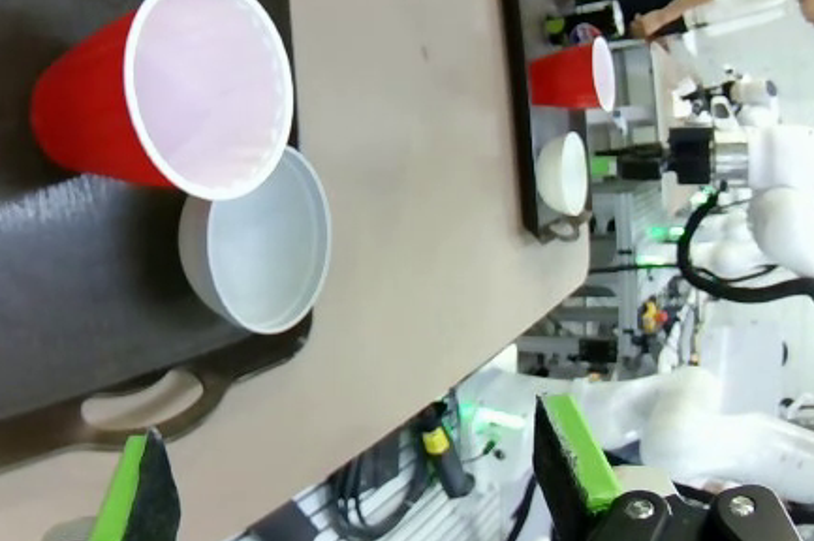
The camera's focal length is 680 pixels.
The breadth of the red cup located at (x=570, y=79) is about 3.3 inches.
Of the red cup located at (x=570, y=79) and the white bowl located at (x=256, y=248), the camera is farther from the red cup.
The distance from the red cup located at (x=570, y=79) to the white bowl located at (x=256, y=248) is 23.9 inches.
